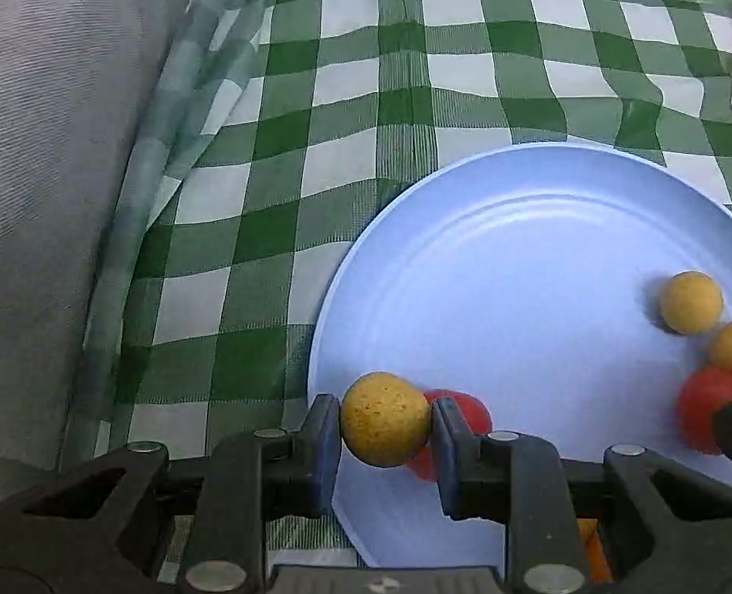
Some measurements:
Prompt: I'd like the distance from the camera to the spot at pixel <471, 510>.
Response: 0.099 meters

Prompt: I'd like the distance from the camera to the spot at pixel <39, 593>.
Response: 0.052 meters

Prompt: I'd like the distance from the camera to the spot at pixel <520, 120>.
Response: 0.242 meters

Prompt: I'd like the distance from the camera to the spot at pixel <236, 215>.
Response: 0.238 meters

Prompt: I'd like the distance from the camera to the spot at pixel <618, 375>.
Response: 0.201 meters

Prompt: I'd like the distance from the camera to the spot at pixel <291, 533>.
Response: 0.189 meters

